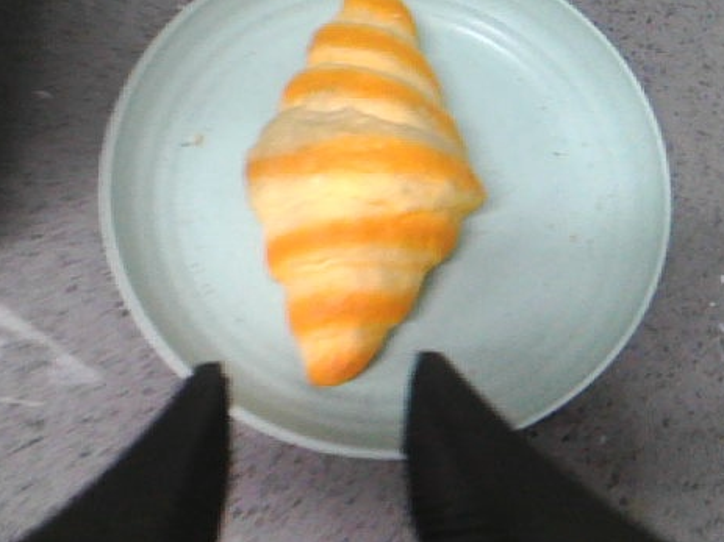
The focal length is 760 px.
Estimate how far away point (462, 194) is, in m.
0.265
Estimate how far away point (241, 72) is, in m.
0.316
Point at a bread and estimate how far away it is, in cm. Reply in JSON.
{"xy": [362, 183], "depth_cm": 25.1}
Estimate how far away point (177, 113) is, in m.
0.305
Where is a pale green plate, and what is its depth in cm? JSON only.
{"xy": [543, 292], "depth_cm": 27.9}
